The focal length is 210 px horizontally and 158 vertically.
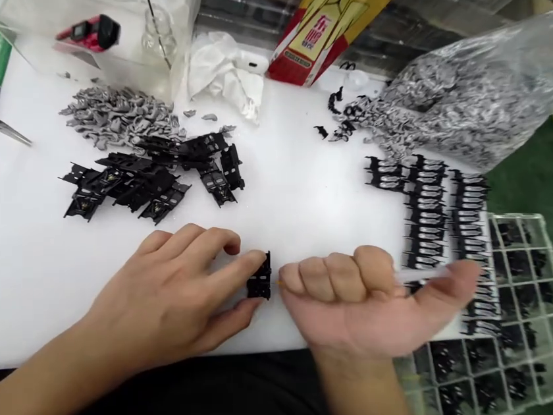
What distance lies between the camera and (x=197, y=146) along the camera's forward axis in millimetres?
176

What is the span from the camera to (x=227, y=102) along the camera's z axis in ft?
0.740

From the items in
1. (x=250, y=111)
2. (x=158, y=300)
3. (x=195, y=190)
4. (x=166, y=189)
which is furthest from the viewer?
(x=250, y=111)

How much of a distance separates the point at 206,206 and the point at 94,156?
0.119 meters

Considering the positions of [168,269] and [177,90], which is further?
[177,90]

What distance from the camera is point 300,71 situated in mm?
255

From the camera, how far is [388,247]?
0.292m

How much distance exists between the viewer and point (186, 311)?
0.397 ft

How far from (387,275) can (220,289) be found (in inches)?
4.57

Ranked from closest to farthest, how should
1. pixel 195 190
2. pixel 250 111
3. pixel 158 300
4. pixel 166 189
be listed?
pixel 158 300, pixel 166 189, pixel 195 190, pixel 250 111

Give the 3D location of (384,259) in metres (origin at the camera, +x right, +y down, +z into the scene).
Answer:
(0.072, 0.049, 0.173)

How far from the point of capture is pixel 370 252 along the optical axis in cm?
17.8

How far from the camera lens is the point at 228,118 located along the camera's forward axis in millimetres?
224

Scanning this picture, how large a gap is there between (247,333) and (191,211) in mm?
161

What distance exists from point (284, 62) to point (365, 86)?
14.7 cm

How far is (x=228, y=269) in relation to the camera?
14.9 cm

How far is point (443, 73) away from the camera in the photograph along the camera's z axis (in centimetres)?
32.0

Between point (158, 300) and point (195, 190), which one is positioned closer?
point (158, 300)

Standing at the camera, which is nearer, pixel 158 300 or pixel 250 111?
pixel 158 300

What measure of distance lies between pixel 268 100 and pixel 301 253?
0.234 metres

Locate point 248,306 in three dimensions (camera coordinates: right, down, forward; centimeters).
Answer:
(-2.5, 11.3, 17.8)

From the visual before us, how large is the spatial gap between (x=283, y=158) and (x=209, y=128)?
92 mm

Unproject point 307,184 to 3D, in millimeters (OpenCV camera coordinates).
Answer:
(32, -36, 258)
